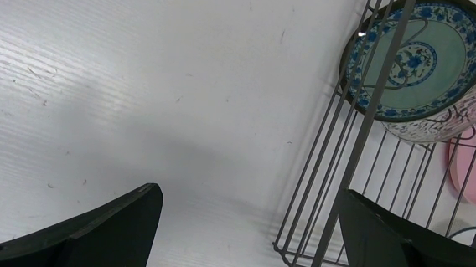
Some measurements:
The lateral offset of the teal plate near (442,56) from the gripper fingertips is 19.0 cm to the right.
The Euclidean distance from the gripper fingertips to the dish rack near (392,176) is 37.9 cm.
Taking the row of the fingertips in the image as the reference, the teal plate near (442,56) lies above it.
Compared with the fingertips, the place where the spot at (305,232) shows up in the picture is lower.
